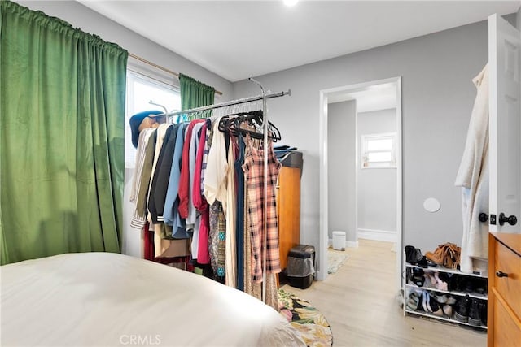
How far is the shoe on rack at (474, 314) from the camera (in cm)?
195.6
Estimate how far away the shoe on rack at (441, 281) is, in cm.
210.4
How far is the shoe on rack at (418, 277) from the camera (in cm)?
221.9
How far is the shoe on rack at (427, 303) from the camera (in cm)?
214.6
